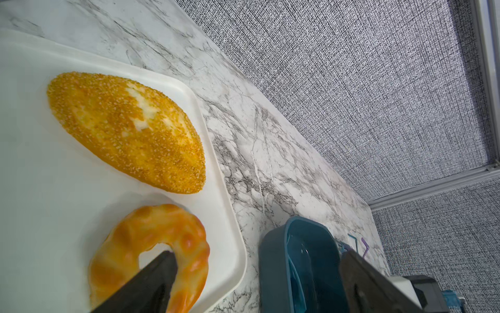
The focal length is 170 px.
Q1. How far does the arm still need to advance before the fingertips are even with the white tray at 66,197? A rough figure will do.
A1. Around 6 centimeters forward.

Q2. Is the white tray right of the gripper or left of it?
A2. My answer: left.

Q3. Along the gripper's forward direction, how far do the fingertips have left to the seeded bread roll at 122,119? A rough figure will do.
A3. 10 centimeters along the approach axis.

